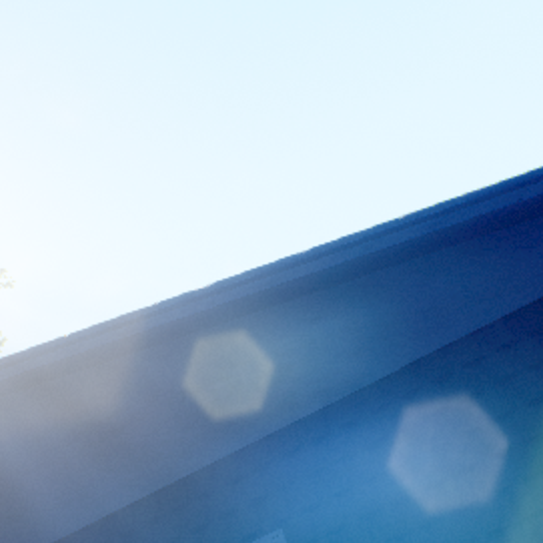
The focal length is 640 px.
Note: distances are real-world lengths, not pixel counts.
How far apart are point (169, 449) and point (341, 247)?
8.91 ft

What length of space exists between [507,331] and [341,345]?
1.60m

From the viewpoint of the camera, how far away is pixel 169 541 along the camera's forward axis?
6.02 meters

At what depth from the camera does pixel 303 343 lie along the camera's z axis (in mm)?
6545

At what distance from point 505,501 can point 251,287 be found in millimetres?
3149

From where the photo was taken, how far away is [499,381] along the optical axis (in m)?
5.52

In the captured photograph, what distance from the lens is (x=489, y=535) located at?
487cm

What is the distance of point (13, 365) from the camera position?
7.30 metres

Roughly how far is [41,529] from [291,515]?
2914mm

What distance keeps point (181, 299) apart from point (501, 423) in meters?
3.36

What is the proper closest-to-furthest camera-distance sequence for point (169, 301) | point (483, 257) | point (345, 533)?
point (345, 533) → point (483, 257) → point (169, 301)

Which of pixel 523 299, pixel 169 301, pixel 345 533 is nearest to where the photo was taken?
pixel 345 533

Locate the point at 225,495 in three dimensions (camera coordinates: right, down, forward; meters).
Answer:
(-0.46, 2.18, 6.03)

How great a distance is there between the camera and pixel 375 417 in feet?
19.1

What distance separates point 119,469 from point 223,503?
52.9 inches

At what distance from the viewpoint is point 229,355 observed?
684 centimetres

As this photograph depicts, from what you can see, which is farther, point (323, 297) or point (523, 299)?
point (323, 297)

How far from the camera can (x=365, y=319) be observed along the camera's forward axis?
6391 mm

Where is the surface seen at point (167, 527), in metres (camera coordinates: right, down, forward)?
(-1.05, 2.54, 6.11)

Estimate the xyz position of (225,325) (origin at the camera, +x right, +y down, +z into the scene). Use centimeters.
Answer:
(-50, 61, 706)

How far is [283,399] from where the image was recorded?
631 cm

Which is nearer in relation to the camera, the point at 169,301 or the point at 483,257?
the point at 483,257

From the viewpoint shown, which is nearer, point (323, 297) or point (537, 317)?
point (537, 317)
